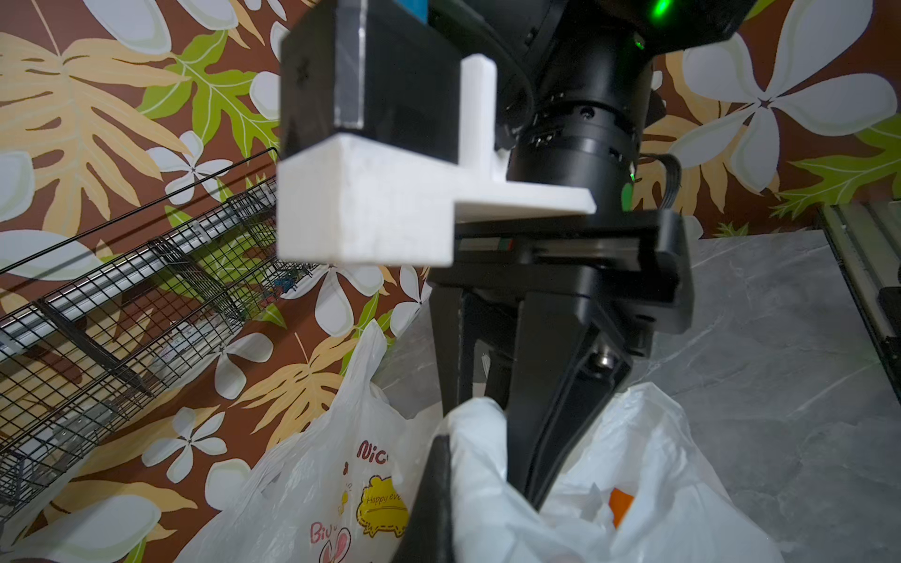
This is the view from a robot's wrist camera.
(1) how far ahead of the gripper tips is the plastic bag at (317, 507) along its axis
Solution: Roughly 15.0 centimeters.
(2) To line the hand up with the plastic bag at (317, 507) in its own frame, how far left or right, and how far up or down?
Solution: Go 15.1 centimeters left and 29.6 centimeters down.
